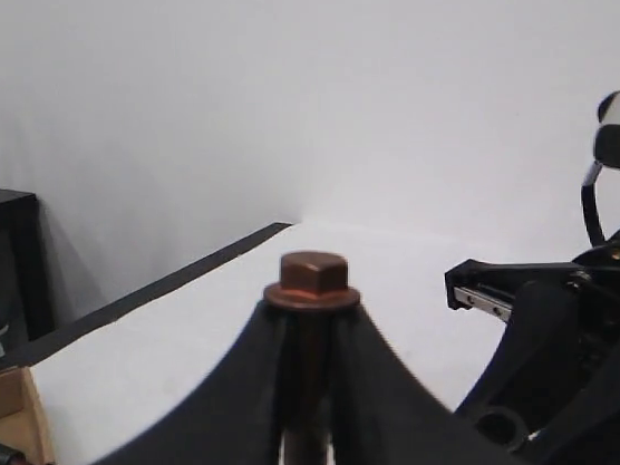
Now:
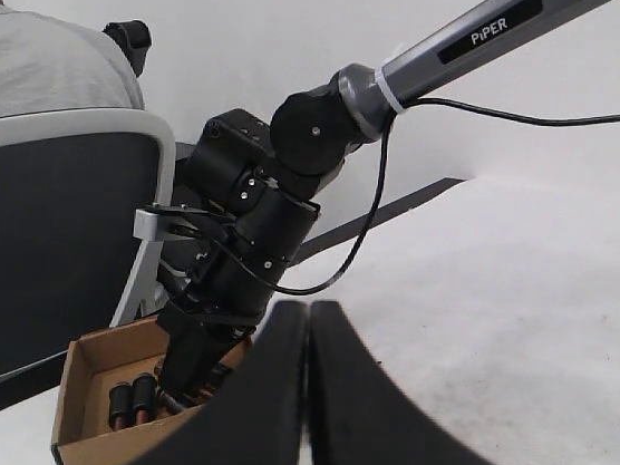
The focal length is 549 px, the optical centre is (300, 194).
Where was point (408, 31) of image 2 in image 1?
[232, 78]
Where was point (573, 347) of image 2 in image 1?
hidden
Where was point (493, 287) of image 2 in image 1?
hidden
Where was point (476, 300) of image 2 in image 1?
hidden
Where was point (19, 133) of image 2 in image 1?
out of view
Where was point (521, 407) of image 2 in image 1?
hidden
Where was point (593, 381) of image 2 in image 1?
hidden
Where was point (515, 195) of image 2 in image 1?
[335, 235]
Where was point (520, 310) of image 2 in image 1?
hidden
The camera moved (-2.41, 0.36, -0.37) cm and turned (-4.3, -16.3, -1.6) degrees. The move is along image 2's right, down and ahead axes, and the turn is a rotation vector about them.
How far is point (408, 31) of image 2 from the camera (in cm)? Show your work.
Same point in image 1: (232, 78)
Lens distortion: small
Corrected for the turn = (232, 78) rotated by (4.3, 16.3, 1.6) degrees = (394, 33)
Shift in x = 394 - 408 = -14 px
Pixels from centre = 394 - 300 = 94 px
Depth = (focal length · move right - pixels from centre · move ahead) / shift = (549 · (-2.41) - 94 · (-0.37)) / (-14) = (-1323.09 - (-34.78)) / (-14) = -1288.31 / (-14) = 92.0 cm
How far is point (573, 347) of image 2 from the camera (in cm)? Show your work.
Same point in image 1: hidden, so can't triangulate
Depth ≈ 46.4 cm
